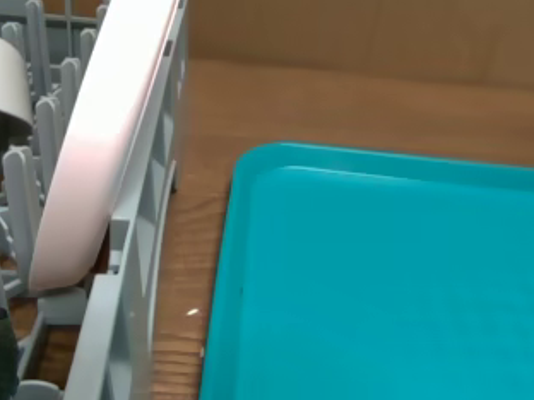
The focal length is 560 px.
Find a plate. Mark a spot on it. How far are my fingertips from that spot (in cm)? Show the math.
Where the fingertips would meet: at (280, 338), depth ≈ 9.5 cm
Plate: at (106, 105), depth ≈ 19.3 cm
Forward = object depth − fingertip depth = 19.3 − 9.5 = 9.8 cm
Right of the fingertips ≈ -6.1 cm
Down from the fingertips ≈ -4.7 cm
Straight-line distance = √(forward² + right² + down²) = √(9.8² + (-6.1)² + (-4.7)²) = 12.5 cm
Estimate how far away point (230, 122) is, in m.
0.493
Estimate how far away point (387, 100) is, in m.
0.581
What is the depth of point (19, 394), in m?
0.221
